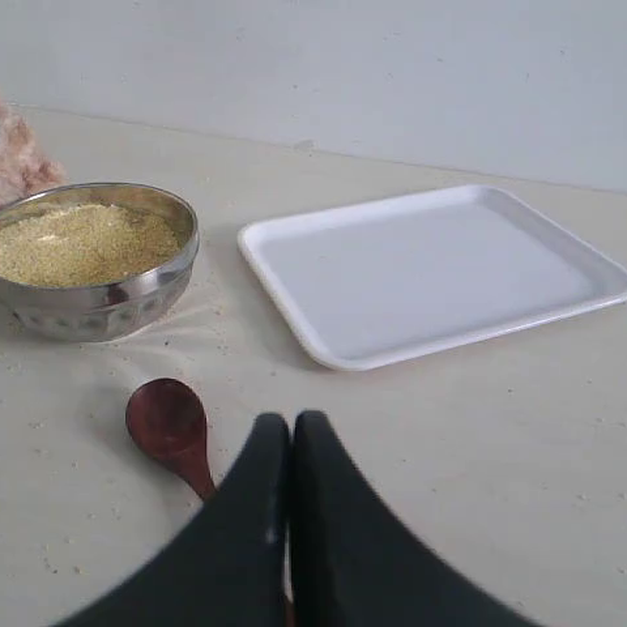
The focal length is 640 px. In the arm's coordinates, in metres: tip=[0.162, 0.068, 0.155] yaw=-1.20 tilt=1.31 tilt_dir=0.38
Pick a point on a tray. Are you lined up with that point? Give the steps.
Tray: at (379, 284)
Where the gripper would land if it went straight down: below the image
Offset right in the image ≈ 0.065 m
Offset up in the image ≈ 0.315 m
Image right, in the arm's axes = (cos(yaw), sin(yaw)) = (cos(-1.20), sin(-1.20)) = (0.362, -0.932)
Image up, in the arm's axes = (-sin(yaw), cos(yaw)) = (0.932, 0.362)
Move = offset right × image right + offset up × image up = 0.065 × (0.362, -0.932) + 0.315 × (0.932, 0.362) = (0.317, 0.053) m
Goal = tip + move = (0.162, 0.068) + (0.317, 0.053) = (0.479, 0.121) m
Distance to move = √(0.317² + 0.053²) = 0.321 m
Lined up (within 0.02 m)? 0.321 ≥ 0.02, so no
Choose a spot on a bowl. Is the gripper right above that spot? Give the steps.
Bowl: at (106, 312)
Where the gripper would land if it went straight down: below the image
Offset right in the image ≈ -0.109 m
Offset up in the image ≈ 0.217 m
Image right, in the arm's axes = (cos(yaw), sin(yaw)) = (cos(-1.20), sin(-1.20)) = (0.362, -0.932)
Image up, in the arm's axes = (-sin(yaw), cos(yaw)) = (0.932, 0.362)
Move = offset right × image right + offset up × image up = -0.109 × (0.362, -0.932) + 0.217 × (0.932, 0.362) = (0.163, 0.180) m
Goal = tip + move = (0.162, 0.068) + (0.163, 0.180) = (0.325, 0.248) m
Distance to move = √(0.163² + 0.180²) = 0.243 m
Lined up (within 0.02 m)? 0.243 ≥ 0.02, so no
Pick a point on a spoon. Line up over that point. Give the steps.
Spoon: at (163, 412)
Where the gripper would land if it went straight down: below the image
Offset right in the image ≈ -0.073 m
Offset up in the image ≈ 0.174 m
Image right, in the arm's axes = (cos(yaw), sin(yaw)) = (cos(-1.20), sin(-1.20)) = (0.362, -0.932)
Image up, in the arm's axes = (-sin(yaw), cos(yaw)) = (0.932, 0.362)
Move = offset right × image right + offset up × image up = -0.073 × (0.362, -0.932) + 0.174 × (0.932, 0.362) = (0.136, 0.131) m
Goal = tip + move = (0.162, 0.068) + (0.136, 0.131) = (0.298, 0.199) m
Distance to move = √(0.136² + 0.131²) = 0.189 m
Lined up before the move (within 0.02 m)? 0.189 ≥ 0.02, so no
